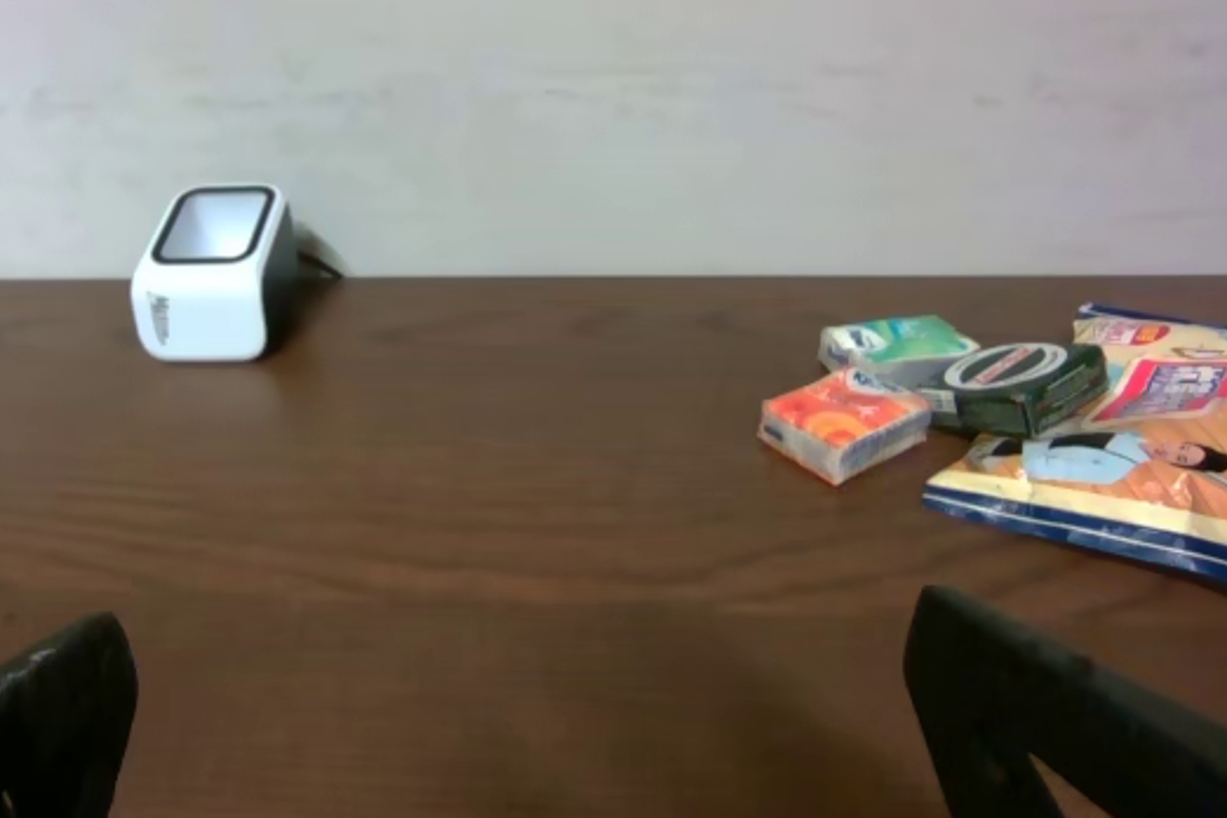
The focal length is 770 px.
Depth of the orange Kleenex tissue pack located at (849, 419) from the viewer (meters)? 0.380 meters
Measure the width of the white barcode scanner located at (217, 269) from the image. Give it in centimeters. 10.7 centimeters
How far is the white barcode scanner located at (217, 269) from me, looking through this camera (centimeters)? 48.5 centimeters
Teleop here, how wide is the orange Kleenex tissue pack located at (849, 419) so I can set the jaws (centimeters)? 7.6 centimeters
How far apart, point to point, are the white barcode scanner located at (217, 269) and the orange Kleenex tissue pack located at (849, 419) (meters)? 0.381 meters
